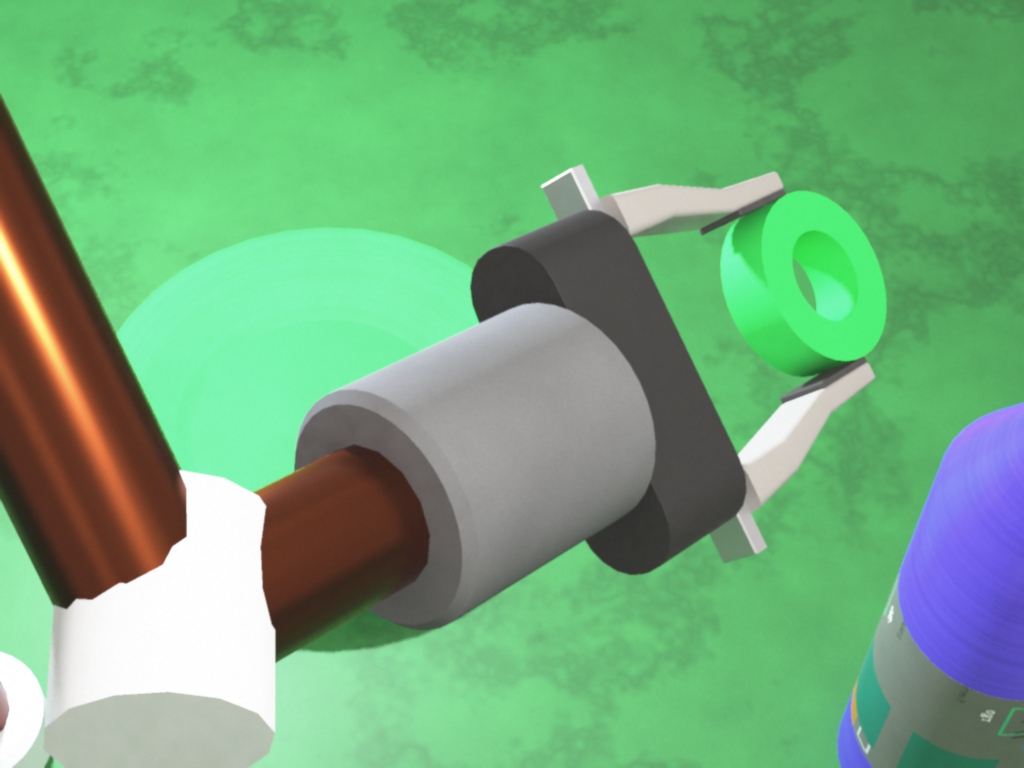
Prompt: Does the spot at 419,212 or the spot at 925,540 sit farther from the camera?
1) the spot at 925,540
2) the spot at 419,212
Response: 2) the spot at 419,212

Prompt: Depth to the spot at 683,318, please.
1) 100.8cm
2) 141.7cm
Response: 1) 100.8cm

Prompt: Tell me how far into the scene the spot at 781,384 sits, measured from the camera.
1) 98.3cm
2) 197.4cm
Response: 1) 98.3cm

